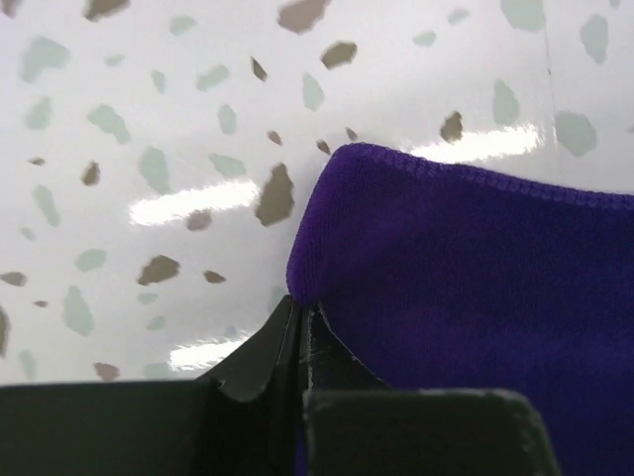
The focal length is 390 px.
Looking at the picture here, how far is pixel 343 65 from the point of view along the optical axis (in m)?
0.148

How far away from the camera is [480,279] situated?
151 millimetres

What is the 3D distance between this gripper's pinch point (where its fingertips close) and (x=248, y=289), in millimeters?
26

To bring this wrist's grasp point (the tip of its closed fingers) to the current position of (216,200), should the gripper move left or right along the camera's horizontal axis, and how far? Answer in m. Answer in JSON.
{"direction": "left", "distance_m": 0.035}

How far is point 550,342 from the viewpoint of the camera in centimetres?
15.4

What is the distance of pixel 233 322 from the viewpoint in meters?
0.162

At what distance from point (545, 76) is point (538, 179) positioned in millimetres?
39

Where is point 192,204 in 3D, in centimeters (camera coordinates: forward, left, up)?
(15.7, 5.3, 1.5)

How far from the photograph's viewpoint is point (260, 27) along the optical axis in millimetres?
148

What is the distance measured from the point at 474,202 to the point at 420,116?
0.039m

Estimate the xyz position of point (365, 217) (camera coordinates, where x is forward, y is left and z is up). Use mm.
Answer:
(149, -16, 9)

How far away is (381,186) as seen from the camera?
14.8 centimetres

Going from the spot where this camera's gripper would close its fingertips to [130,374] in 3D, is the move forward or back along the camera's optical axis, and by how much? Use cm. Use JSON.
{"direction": "forward", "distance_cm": 1.9}

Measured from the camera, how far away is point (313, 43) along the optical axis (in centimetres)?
14.7

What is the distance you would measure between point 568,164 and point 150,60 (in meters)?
0.168

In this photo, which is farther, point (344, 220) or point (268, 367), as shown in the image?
point (344, 220)

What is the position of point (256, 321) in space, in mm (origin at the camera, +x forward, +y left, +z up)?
(162, 28, -34)

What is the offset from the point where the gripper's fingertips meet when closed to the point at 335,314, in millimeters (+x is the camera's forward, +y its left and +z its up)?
(7, -13, -5)

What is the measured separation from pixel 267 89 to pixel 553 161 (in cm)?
11.4

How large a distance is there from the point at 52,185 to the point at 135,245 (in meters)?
0.042

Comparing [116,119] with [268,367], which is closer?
[268,367]

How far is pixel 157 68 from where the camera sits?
151 millimetres

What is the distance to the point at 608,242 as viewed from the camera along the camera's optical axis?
0.480 feet

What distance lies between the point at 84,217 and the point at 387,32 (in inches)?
5.63
